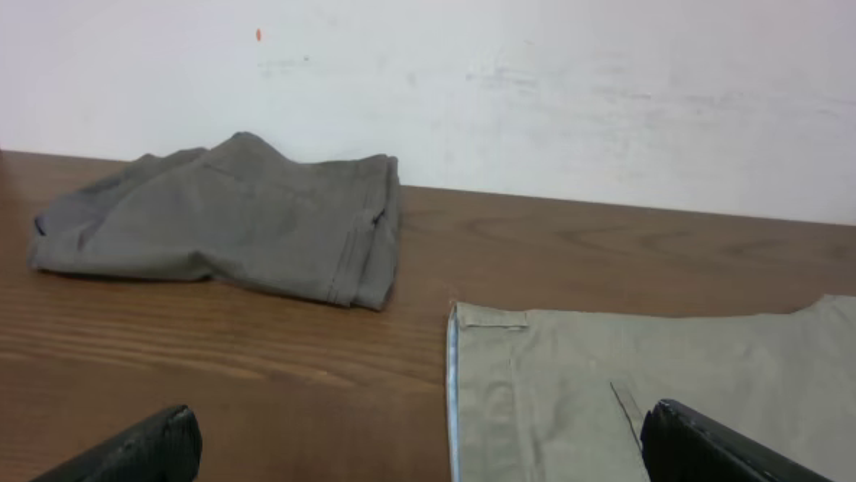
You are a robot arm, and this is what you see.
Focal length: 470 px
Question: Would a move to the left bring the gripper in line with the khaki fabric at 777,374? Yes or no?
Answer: No.

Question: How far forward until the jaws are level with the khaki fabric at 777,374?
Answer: 0.216 m.

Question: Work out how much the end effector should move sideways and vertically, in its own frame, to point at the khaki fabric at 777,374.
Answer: Right by 0.275 m; down by 0.165 m.

